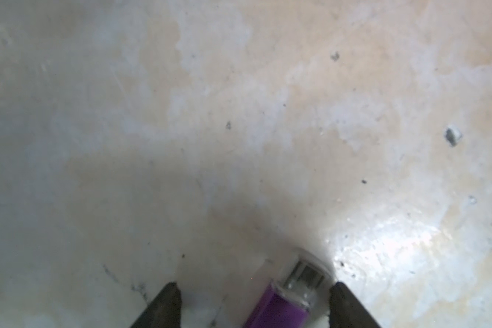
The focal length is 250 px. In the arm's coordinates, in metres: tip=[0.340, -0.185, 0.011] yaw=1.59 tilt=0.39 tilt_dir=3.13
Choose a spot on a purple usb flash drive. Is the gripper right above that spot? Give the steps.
Purple usb flash drive: at (279, 314)
Going straight down, the gripper lands at: (264, 293)
Gap right in the picture ≈ 0.005 m
Gap up in the picture ≈ -0.002 m
Picture right, in the arm's axes = (cos(yaw), sin(yaw)) = (cos(1.59), sin(1.59)) = (-0.019, 1.000)
Picture up, in the arm's axes = (-sin(yaw), cos(yaw)) = (-1.000, -0.019)
Move = gap right * picture right + gap up * picture up = 0.005 * (-0.019, 1.000) + (-0.002) * (-1.000, -0.019) = (0.002, 0.005) m
Target = tip + move = (0.340, -0.185) + (0.002, 0.005) = (0.342, -0.180) m
Distance to move = sqrt(0.002^2 + 0.005^2) = 0.005 m
Lined up (within 0.02 m)? 0.005 < 0.02, so yes
